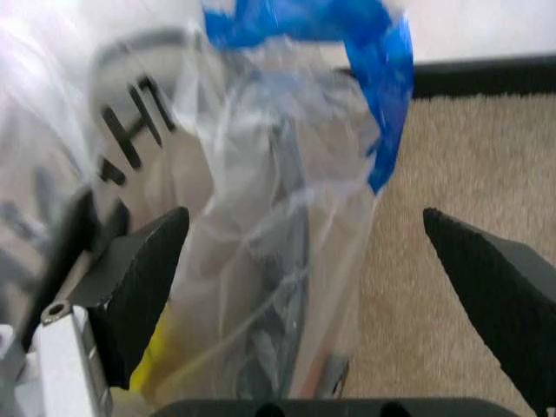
Query: What distance is pixel [447, 125] from the camera at (cm)?
Result: roughly 40.2 cm
Query: Camera-to-pixel [464, 26] range (cm)?
Result: roughly 33.8 cm
Query: If I'm looking through this camera, how far away is pixel [550, 142] (cm)?
Result: roughly 36.1 cm
